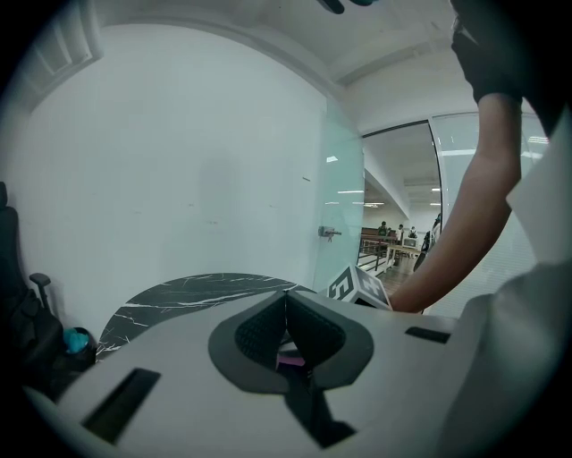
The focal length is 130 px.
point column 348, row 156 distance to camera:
1256 millimetres
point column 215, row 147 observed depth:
653 millimetres
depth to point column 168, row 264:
561 millimetres
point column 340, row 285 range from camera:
178 millimetres
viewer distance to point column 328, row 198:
1132 millimetres
